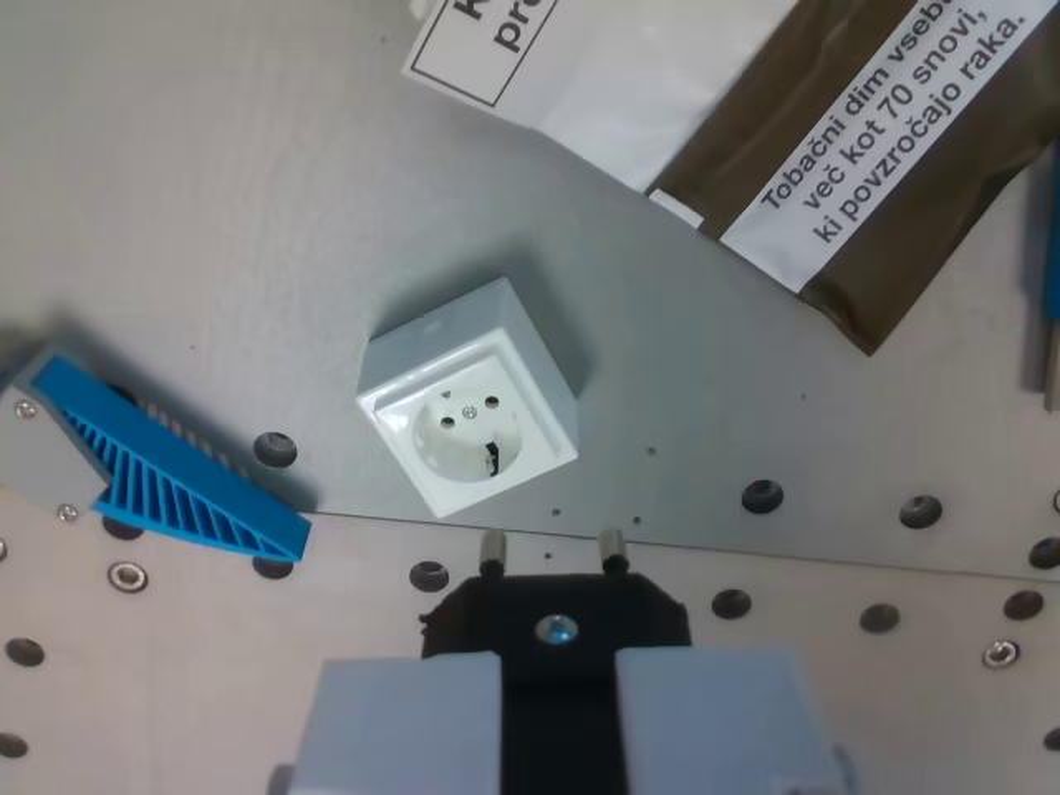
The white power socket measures 7 centimetres across.
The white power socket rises 5 centimetres from the table.
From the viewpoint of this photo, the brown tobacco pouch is 35 centimetres away.
